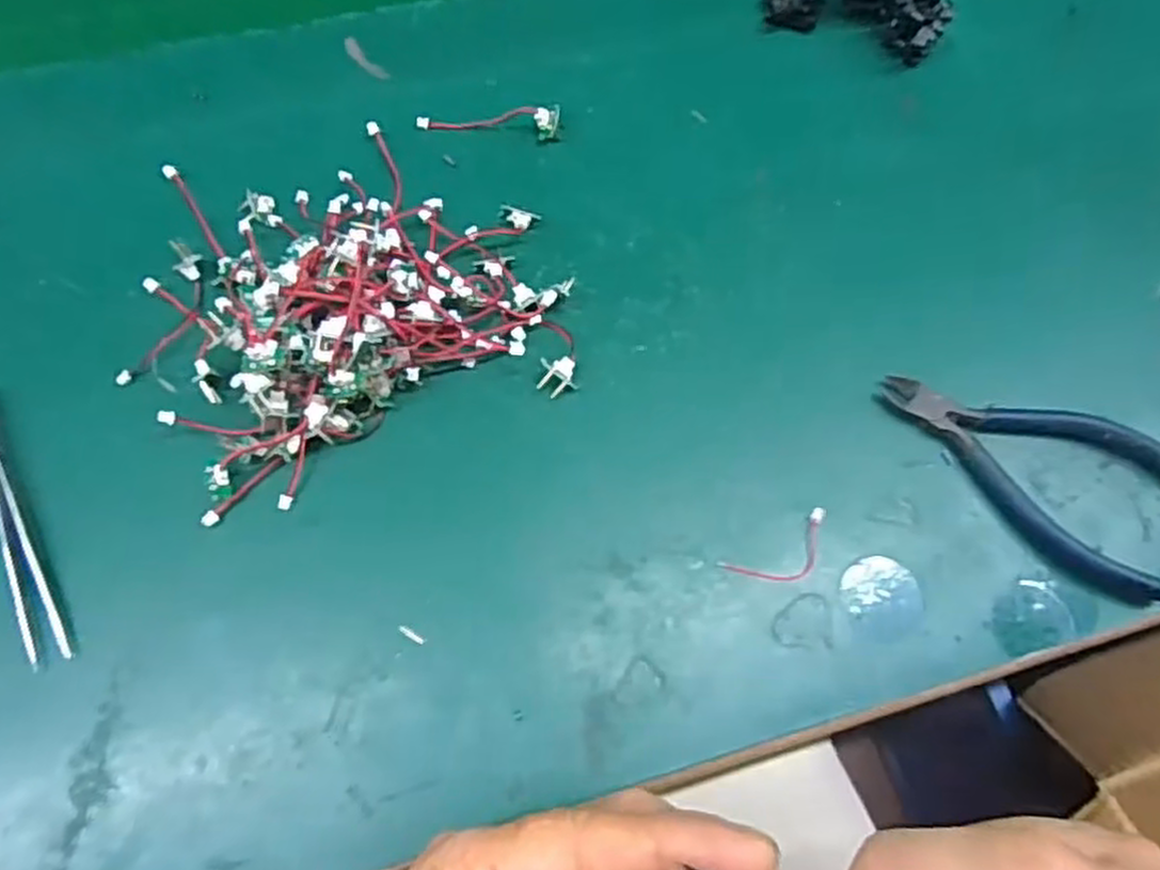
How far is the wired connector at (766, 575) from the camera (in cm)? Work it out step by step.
Opposite edges: (722, 569), (825, 509)
True size ~ 4.3 cm
Apparent size = sqrt((825 - 722)**2 + (569 - 509)**2) = 119 px
Focal length ~ 810 px
Distance from the camera = focal length * true size / apparent size = 810 * 4.3 / 119 = 29.3 cm
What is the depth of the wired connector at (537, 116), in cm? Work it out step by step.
Opposite edges: (414, 122), (560, 122)
True size ~ 6.4 cm
Apparent size = 560 - 414 = 146 px
Distance from the camera = focal length * true size / apparent size = 810 * 6.4 / 146 = 35.5 cm
